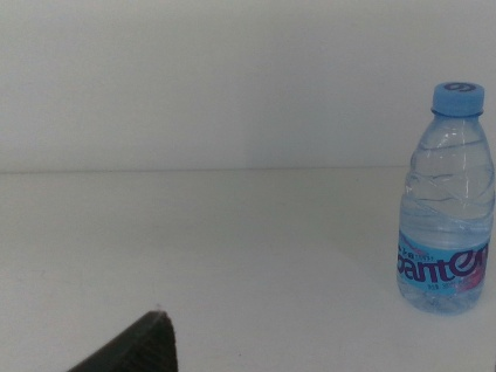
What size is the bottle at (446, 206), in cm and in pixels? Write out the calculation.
True size: about 16.6 cm
Endpoints: (436, 311), (459, 82)
Size in the image = sqrt((459 - 436)^2 + (311 - 82)^2) = 230 px
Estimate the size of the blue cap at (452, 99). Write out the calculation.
True size: about 3.1 cm
Endpoints: (433, 99), (483, 99)
Size in the image = 483 - 433 = 50 px
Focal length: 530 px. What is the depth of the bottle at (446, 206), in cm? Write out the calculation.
Distance from the camera = focal length * true size / size in the image = 530 * 16.6 / 230 = 38.3 cm
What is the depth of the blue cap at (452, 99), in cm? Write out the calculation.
Distance from the camera = focal length * true size / size in the image = 530 * 3.1 / 50 = 32.9 cm
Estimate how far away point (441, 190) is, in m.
0.361
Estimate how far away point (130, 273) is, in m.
0.456
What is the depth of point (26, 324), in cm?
39.9
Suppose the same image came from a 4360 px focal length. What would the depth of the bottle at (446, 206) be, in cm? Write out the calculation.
Distance from the camera = focal length * true size / size in the image = 4360 * 16.6 / 230 = 314.7 cm
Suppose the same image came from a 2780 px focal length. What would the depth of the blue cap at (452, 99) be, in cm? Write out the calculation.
Distance from the camera = focal length * true size / size in the image = 2780 * 3.1 / 50 = 172.4 cm
